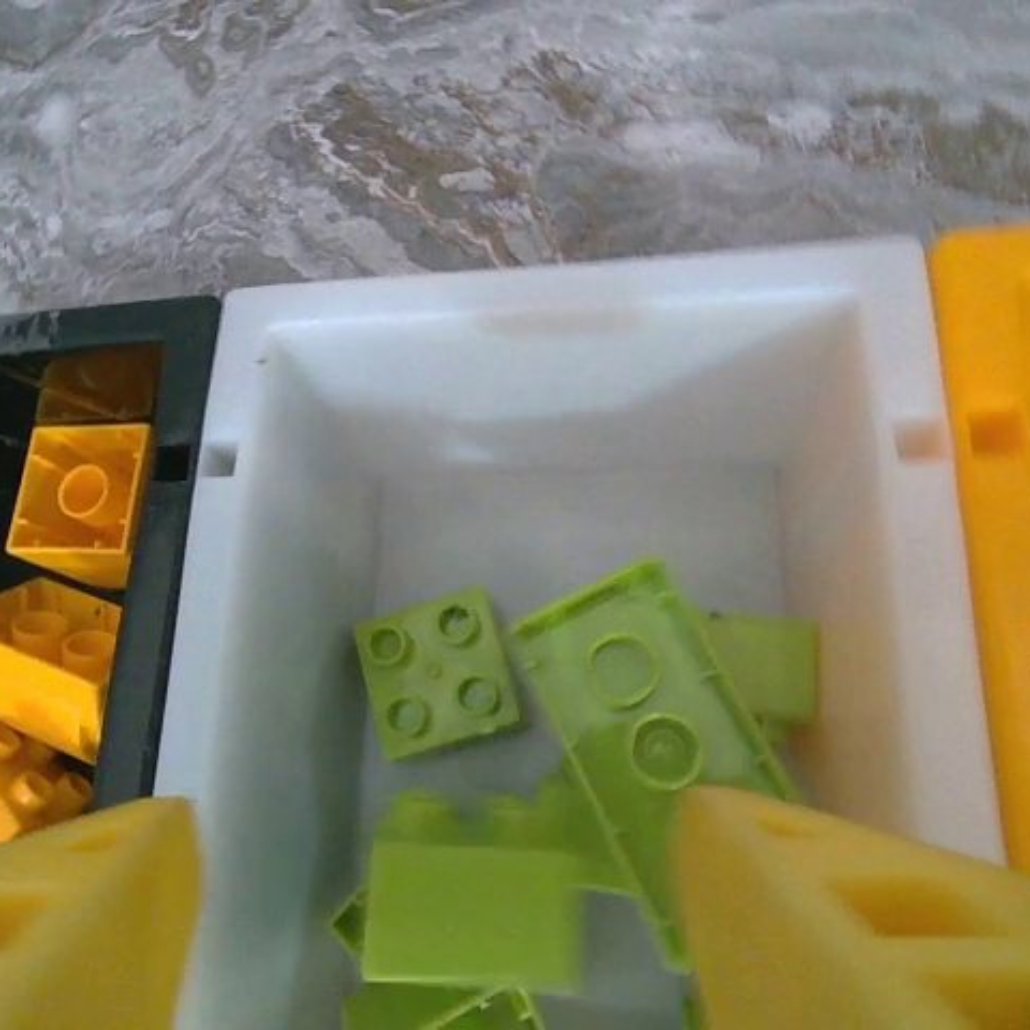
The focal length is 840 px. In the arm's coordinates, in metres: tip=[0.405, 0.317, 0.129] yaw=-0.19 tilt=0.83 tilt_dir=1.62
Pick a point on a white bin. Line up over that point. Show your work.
White bin: pixel (597, 290)
Going straight down, the gripper lands at: (528, 830)
Offset right in the image: about 0.022 m
Offset up in the image: about 0.085 m
Image right, in the arm's axes = (cos(yaw), sin(yaw)) = (cos(-0.19), sin(-0.19)) = (0.982, -0.189)
Image up, in the arm's axes = (-sin(yaw), cos(yaw)) = (0.189, 0.982)
Move = offset right * image right + offset up * image up = 0.022 * (0.982, -0.189) + 0.085 * (0.189, 0.982) = (0.038, 0.079) m
Goal = tip + move = (0.405, 0.317) + (0.038, 0.079) = (0.443, 0.396) m
Distance to move = sqrt(0.038^2 + 0.079^2) = 0.088 m
Already lined up (within 0.02 m)? 0.088 >= 0.02, so no
